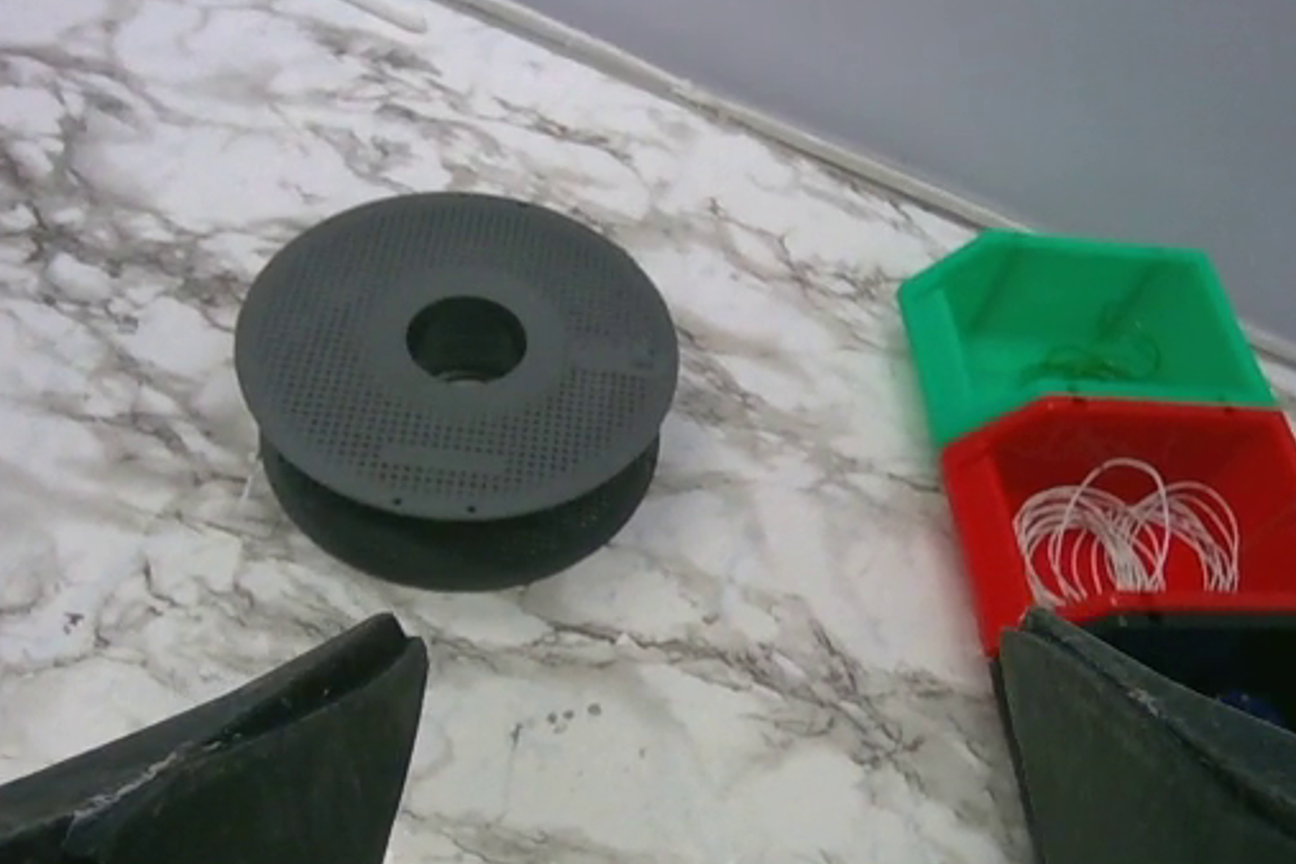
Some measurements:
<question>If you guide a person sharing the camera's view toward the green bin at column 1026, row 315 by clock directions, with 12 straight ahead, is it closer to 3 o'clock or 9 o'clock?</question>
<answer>3 o'clock.</answer>
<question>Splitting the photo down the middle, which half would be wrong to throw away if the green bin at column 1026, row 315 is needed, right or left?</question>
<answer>Right.</answer>
